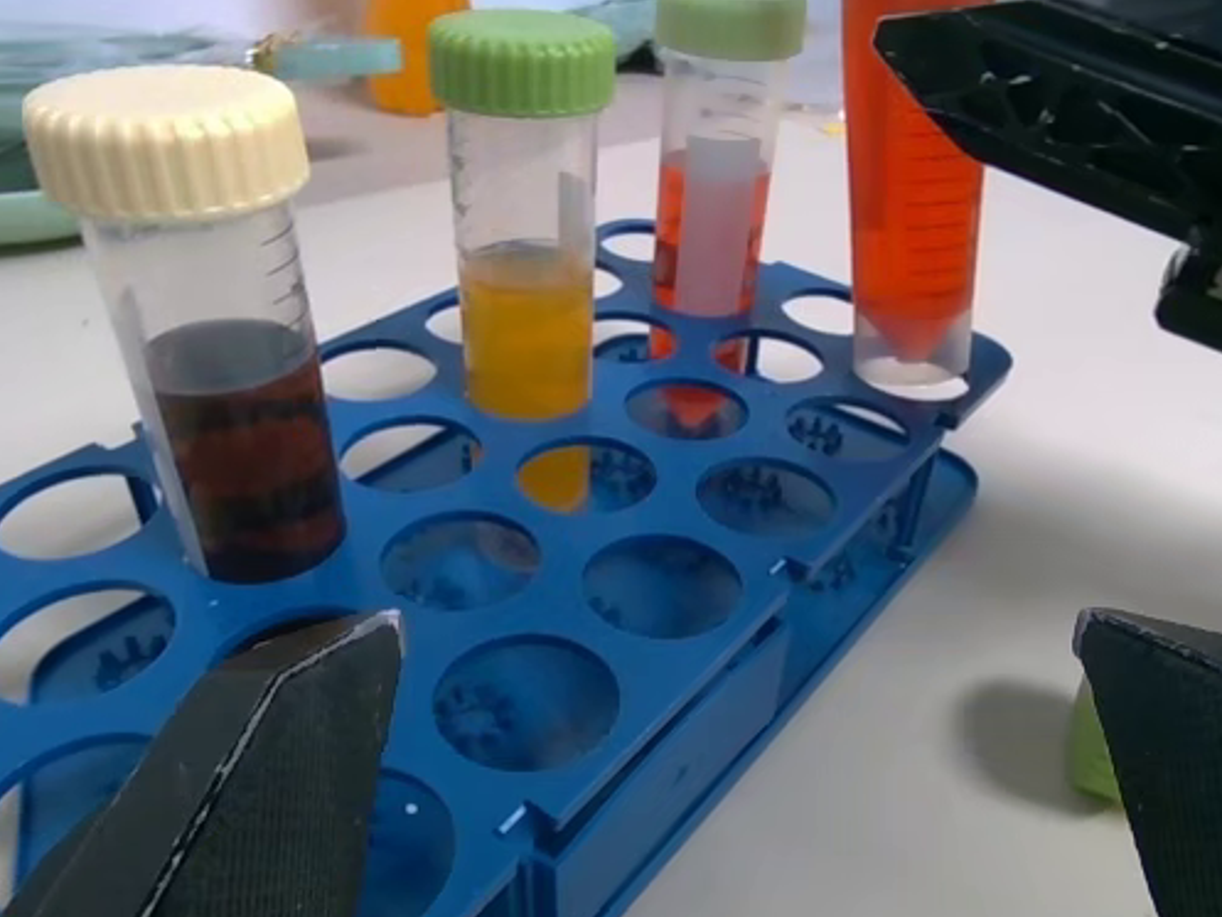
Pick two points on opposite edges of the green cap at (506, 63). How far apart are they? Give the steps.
Actual size ~ 3.3 cm
Endpoints: (431, 63), (613, 63)
Size in pixels = 613 - 431 = 182 px
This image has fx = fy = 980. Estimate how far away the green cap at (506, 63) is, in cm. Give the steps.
Distance from the camera = focal length * actual size / size in pixels = 980 * 3.3 / 182 = 17.8 cm
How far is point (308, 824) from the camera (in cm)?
7.5
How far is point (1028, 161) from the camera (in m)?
0.184
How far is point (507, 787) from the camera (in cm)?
13.8
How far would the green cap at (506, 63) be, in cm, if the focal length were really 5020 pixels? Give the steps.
Distance from the camera = focal length * actual size / size in pixels = 5020 * 3.3 / 182 = 91.0 cm
